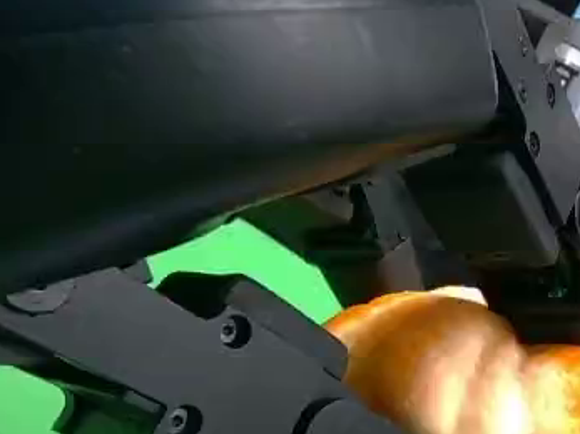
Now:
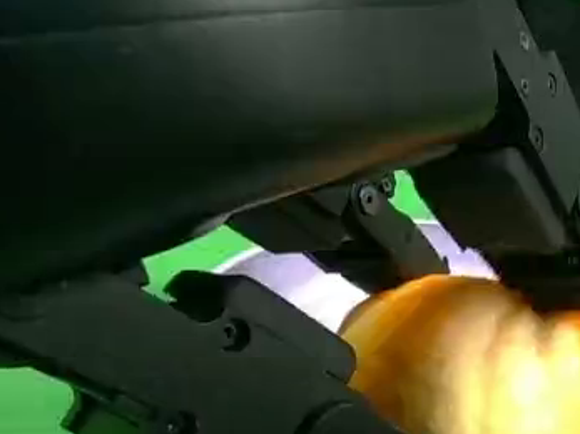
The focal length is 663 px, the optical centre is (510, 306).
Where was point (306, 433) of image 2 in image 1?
on the gripper
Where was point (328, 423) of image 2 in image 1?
on the gripper
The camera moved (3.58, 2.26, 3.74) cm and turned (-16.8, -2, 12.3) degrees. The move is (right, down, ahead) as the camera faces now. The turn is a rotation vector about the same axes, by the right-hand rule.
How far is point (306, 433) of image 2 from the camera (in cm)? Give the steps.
In image 1: it moves with the camera, so can't triangulate
Estimated depth ≈ 9.2 cm
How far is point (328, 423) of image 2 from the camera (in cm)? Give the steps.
In image 1: it moves with the camera, so can't triangulate
Estimated depth ≈ 9.4 cm
